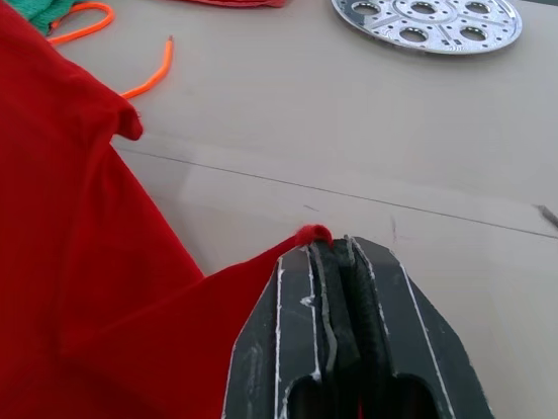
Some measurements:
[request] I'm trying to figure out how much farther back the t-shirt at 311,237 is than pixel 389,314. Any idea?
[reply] 3.1 cm
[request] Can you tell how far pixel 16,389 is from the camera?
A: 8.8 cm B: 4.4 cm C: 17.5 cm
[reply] C
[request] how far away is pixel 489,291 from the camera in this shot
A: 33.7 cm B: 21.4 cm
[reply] B
